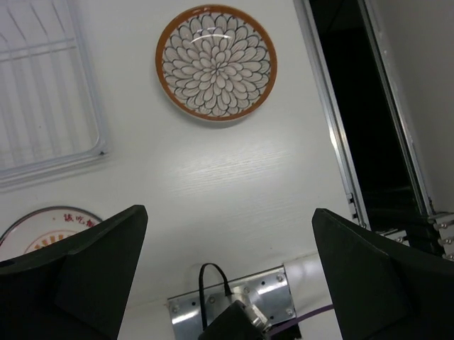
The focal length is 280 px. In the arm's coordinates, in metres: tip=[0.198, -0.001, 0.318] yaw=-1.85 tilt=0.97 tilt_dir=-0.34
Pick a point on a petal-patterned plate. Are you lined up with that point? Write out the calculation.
Petal-patterned plate: at (216, 62)
Where the gripper would land if it went straight down: (211, 208)
Gap right in the image ≈ 0.006 m
Gap up in the image ≈ 0.258 m
Image right, in the arm's axes = (cos(yaw), sin(yaw)) = (cos(-1.85), sin(-1.85)) = (-0.276, -0.961)
Image up, in the arm's axes = (-sin(yaw), cos(yaw)) = (0.961, -0.276)
Move = gap right · image right + gap up · image up = 0.006 · (-0.276, -0.961) + 0.258 · (0.961, -0.276) = (0.246, -0.077) m
Target = tip + move = (0.198, -0.001) + (0.246, -0.077) = (0.444, -0.078) m
Length of the move = √(0.246² + (-0.077)²) = 0.258 m
Lined up (within 0.02 m)? 0.258 ≥ 0.02, so no
